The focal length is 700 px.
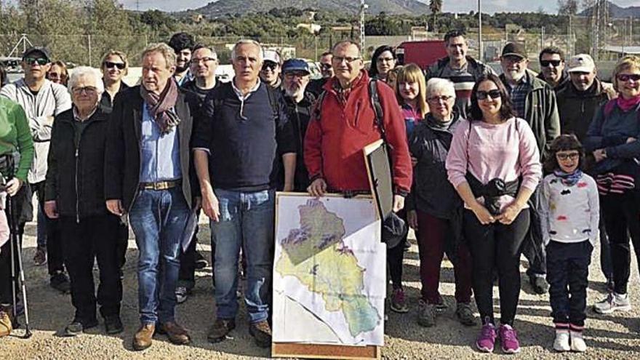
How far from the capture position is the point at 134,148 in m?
4.50

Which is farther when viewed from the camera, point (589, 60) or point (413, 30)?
point (413, 30)

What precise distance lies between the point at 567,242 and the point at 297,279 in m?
1.80

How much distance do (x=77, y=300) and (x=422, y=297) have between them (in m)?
2.51

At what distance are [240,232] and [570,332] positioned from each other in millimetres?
2311

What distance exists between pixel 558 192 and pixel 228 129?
2.22m

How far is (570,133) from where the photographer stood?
5789 millimetres

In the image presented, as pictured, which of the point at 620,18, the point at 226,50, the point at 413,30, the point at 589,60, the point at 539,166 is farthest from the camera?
the point at 413,30

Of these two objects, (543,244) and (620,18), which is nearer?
(543,244)

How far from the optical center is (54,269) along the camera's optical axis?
241 inches

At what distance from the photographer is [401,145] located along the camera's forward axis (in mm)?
4453

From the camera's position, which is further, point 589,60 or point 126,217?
point 589,60

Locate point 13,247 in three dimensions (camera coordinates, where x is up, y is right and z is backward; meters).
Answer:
(-0.49, -2.22, -5.07)

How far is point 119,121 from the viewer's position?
457 cm

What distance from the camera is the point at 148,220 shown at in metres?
4.60

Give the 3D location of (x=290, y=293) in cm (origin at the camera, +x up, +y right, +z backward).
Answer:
(-75, -19, -462)

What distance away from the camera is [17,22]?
41156mm

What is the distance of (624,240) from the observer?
5223 mm

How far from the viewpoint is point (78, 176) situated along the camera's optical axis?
479 cm

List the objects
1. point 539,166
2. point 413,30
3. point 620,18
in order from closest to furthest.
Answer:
point 539,166, point 620,18, point 413,30

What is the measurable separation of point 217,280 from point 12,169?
171 cm

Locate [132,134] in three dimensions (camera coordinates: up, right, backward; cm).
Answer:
(29, -120, -450)

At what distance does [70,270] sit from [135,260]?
1.96 meters
